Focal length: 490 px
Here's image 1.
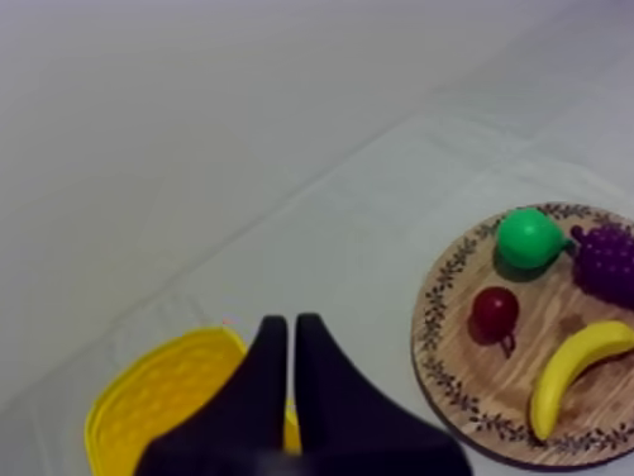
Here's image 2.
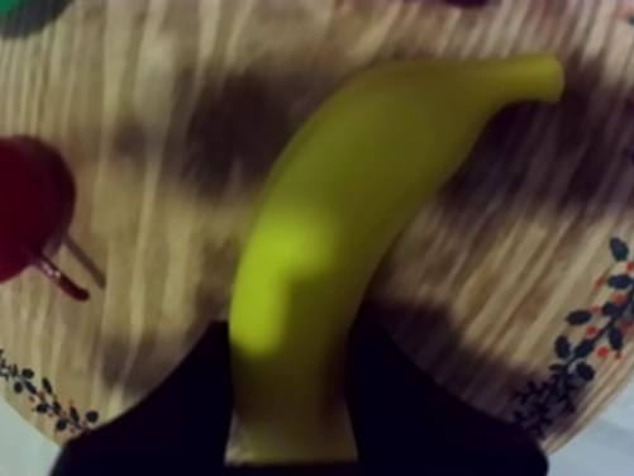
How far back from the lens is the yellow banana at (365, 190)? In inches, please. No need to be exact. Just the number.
4
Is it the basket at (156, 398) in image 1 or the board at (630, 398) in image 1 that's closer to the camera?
board
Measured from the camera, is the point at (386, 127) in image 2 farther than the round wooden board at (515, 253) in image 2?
no
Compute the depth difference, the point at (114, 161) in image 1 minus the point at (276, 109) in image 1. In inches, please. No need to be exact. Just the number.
-4
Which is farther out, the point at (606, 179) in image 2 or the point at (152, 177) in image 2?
point at (152, 177) in image 2
